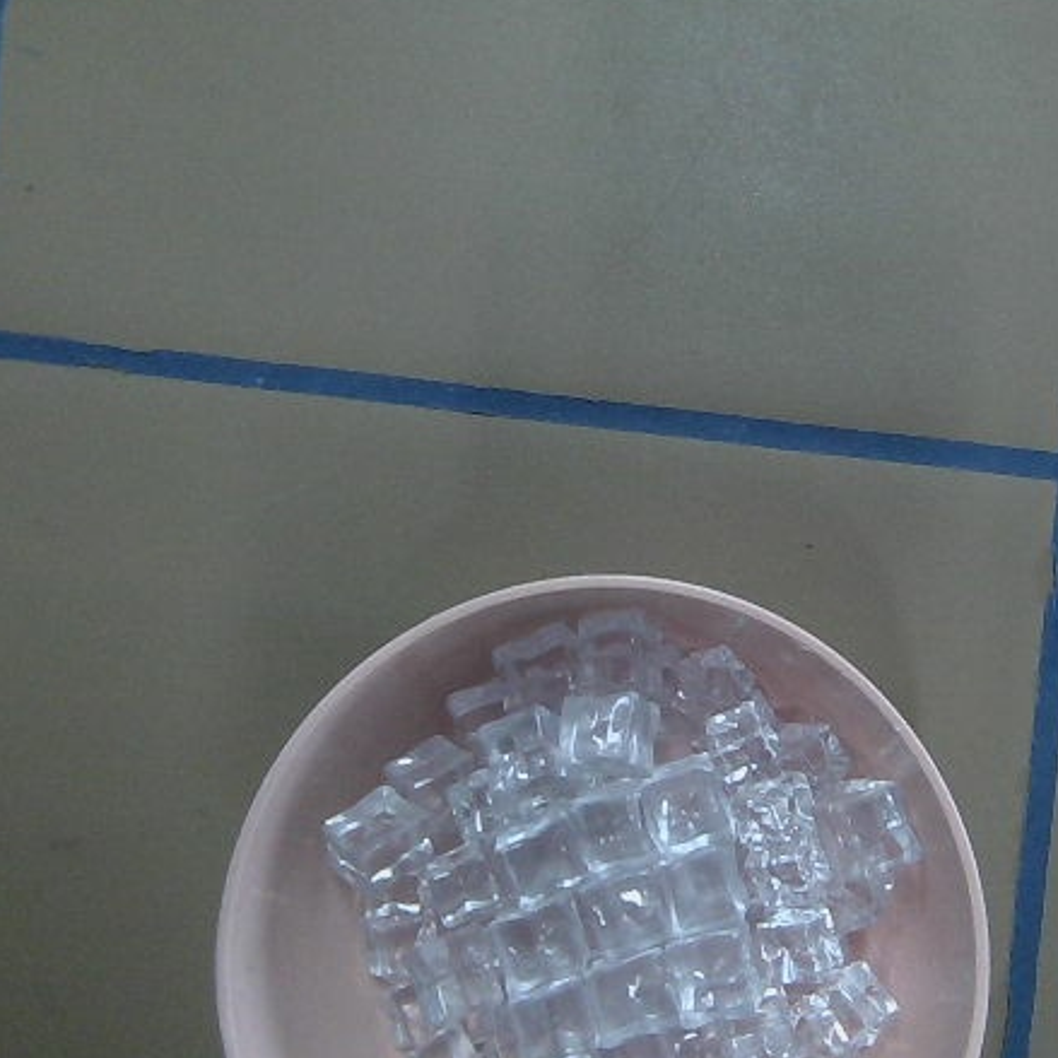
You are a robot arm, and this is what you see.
What's the ice @ (543, 953)'s width? I need it in inches. Use a full sentence. -> The ice @ (543, 953) measures 1.0 inches across.
